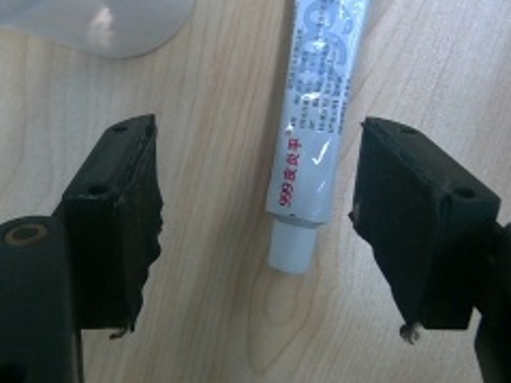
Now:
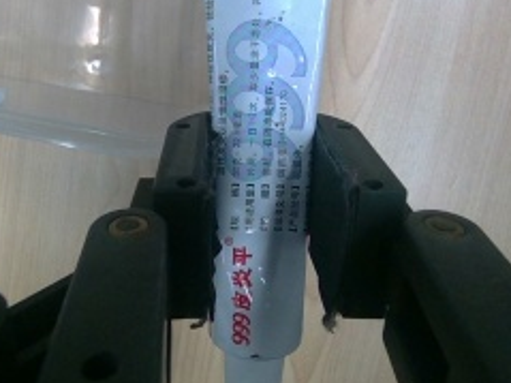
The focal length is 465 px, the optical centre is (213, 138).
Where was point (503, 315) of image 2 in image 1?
on the gripper
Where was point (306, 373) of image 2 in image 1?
out of view
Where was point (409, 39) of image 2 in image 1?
[444, 1]
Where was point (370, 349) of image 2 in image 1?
out of view
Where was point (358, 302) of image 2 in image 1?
on the gripper
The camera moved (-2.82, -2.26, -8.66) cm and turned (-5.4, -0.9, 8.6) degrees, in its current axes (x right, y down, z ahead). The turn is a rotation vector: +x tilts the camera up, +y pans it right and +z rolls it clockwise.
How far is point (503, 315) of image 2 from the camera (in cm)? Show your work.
In image 1: it moves with the camera, so can't triangulate
Depth by eye ≈ 5.5 cm
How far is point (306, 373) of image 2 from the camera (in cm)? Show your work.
In image 1: out of view, so can't triangulate
Depth by eye ≈ 28.0 cm
